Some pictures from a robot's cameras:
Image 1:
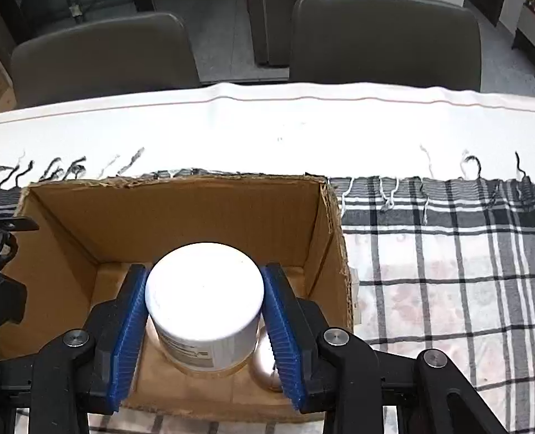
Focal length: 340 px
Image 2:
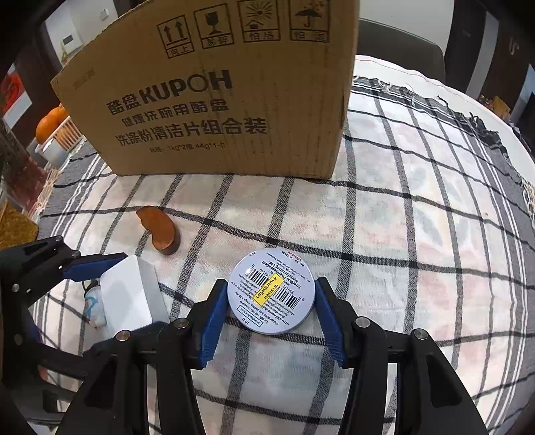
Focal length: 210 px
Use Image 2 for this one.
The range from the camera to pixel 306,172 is 15 centimetres.
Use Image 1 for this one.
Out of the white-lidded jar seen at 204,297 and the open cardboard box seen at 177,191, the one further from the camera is the open cardboard box.
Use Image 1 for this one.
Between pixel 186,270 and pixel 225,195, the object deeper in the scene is pixel 225,195.
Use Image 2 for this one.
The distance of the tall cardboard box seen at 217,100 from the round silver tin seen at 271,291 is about 11 centimetres.
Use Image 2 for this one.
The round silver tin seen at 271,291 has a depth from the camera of 11 centimetres.
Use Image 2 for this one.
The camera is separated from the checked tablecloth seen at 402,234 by 13 centimetres.
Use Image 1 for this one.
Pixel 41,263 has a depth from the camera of 24 centimetres.
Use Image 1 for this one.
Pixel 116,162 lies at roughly 43 centimetres from the camera.
